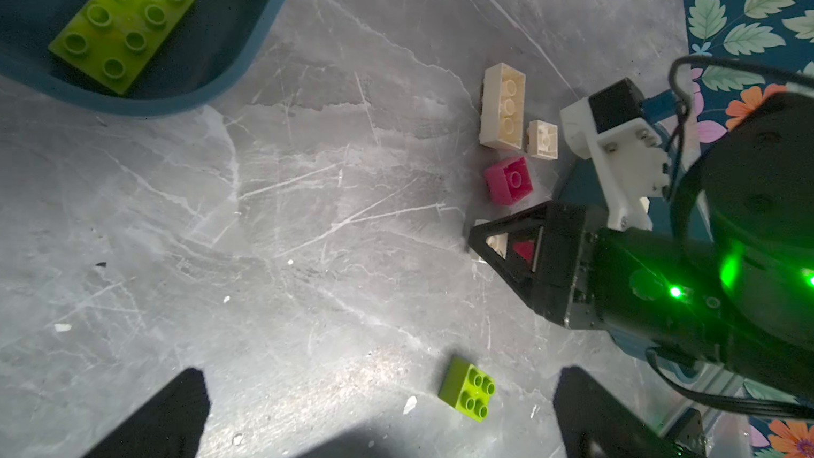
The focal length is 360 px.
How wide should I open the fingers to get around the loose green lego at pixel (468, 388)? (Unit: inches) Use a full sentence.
The loose green lego at pixel (468, 388) has a width of 1.6in.
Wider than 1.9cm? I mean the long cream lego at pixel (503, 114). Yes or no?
Yes.
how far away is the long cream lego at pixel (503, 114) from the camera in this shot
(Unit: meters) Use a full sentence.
The z-distance from the camera to the long cream lego at pixel (503, 114) is 0.304m.
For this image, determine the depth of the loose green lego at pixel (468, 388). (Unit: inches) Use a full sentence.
The z-distance from the camera to the loose green lego at pixel (468, 388) is 10.6in.
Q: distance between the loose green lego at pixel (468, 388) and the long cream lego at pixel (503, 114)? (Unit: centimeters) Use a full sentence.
distance from the loose green lego at pixel (468, 388) to the long cream lego at pixel (503, 114) is roughly 20.4cm
